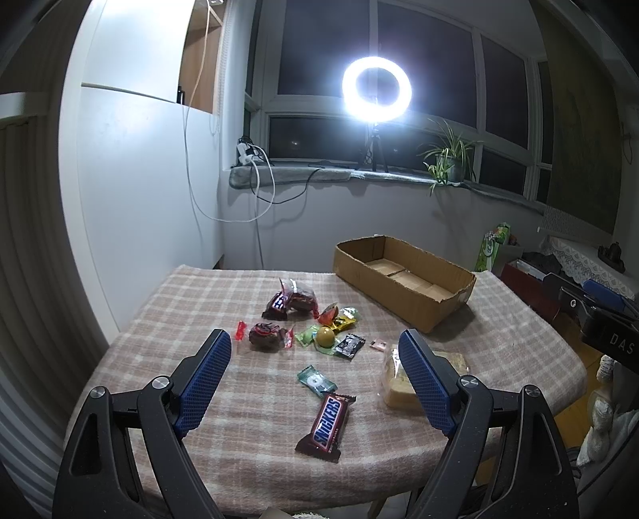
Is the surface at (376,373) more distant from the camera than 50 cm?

No.

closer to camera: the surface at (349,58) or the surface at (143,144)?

The surface at (143,144).

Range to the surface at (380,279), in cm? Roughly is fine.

39 cm.

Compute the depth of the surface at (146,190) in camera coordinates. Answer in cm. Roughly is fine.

37 cm.

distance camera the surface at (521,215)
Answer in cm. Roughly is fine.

86 cm.

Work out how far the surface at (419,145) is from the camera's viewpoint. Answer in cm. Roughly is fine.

142 cm.

